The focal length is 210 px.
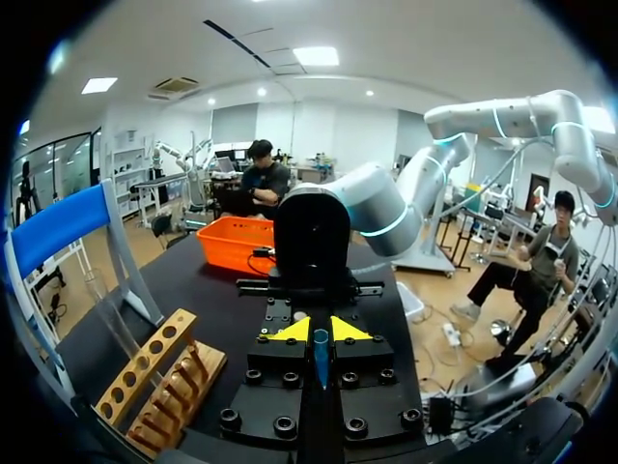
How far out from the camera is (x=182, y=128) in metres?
3.928

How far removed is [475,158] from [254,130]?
20.332 ft

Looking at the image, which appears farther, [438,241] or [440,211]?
[438,241]

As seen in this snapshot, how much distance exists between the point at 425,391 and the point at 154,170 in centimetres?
564.6

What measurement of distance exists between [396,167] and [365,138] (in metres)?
1.067

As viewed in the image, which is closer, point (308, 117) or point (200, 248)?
point (200, 248)

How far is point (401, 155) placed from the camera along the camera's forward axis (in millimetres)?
4577

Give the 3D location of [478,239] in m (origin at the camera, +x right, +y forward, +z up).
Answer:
(3.135, 3.152, 0.054)

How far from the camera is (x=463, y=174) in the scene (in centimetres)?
442.7

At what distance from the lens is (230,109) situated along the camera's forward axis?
15.128 feet

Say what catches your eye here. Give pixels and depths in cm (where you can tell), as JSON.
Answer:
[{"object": "orange bin", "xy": [232, 242], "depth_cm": 43.3}, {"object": "table", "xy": [193, 296], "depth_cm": 37.3}, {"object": "wooden rack", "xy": [160, 378]}, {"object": "tube", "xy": [108, 307]}]

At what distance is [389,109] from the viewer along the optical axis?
4.114 m

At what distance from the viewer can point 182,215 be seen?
268.4cm

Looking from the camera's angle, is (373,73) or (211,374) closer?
(211,374)

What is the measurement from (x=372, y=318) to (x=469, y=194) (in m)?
2.425

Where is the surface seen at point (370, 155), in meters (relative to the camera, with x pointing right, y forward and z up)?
(1.273, 4.678, 2.160)

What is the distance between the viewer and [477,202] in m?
1.817

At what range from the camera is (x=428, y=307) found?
4.846 ft
